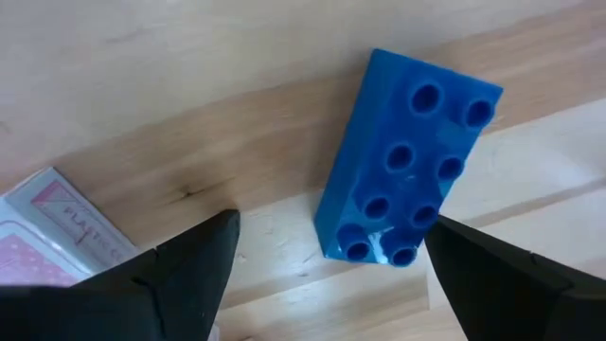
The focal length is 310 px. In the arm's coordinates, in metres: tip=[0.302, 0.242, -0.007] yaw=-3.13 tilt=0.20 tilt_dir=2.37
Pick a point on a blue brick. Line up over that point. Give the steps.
Blue brick: pixel (423, 109)
Where the gripper would land: (333, 224)
Gap right in the picture ~ 0.017 m
Gap up in the picture ~ 0.047 m
Picture right, in the arm's axes = (cos(yaw), sin(yaw)) = (cos(-3.13), sin(-3.13)) = (-1.000, -0.012)
Picture up, in the arm's axes = (-sin(yaw), cos(yaw)) = (0.012, -1.000)
Move = gap right * picture right + gap up * picture up = 0.017 * (-1.000, -0.012) + 0.047 * (0.012, -1.000) = (-0.016, -0.047) m
Goal = tip + move = (0.302, 0.242) + (-0.016, -0.047) = (0.286, 0.195) m
Length of the move = sqrt((-0.016)**2 + (-0.047)**2) = 0.050 m
Lined up to begin with (within 0.02 m)? 0.050 >= 0.02, so no
